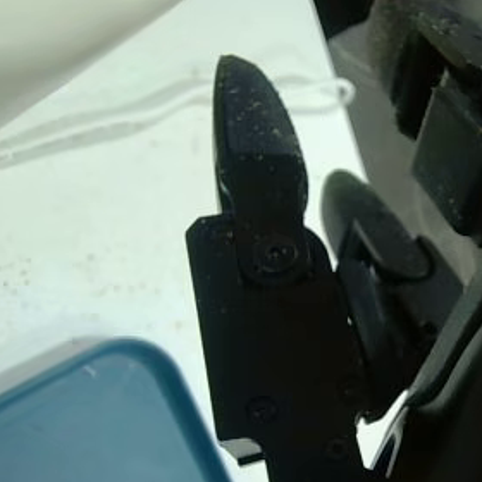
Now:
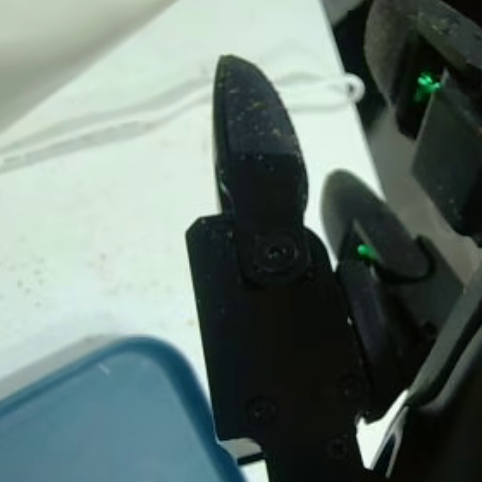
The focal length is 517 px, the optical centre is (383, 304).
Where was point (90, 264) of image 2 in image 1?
[77, 264]
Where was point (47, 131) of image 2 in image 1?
[35, 130]
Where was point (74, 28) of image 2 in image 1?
[71, 35]
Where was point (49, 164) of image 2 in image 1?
[37, 163]
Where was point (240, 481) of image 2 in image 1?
out of view
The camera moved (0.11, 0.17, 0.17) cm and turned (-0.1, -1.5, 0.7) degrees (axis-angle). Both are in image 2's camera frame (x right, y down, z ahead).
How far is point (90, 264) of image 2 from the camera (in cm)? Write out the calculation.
In image 1: (77, 264)
Lens distortion: small
With the camera's turn undone = (77, 264) rotated by (0.1, 1.5, -0.7) degrees = (95, 267)
Shift in x = 95 - 90 = 5 px, too small to triangulate
Depth by eye ≈ 25.5 cm
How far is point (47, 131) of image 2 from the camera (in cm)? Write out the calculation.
In image 1: (35, 130)
Lens distortion: small
With the camera's turn undone = (35, 130) rotated by (0.1, 1.5, -0.7) degrees = (52, 136)
Shift in x = 52 - 47 = 5 px, too small to triangulate
Depth by eye ≈ 24.7 cm
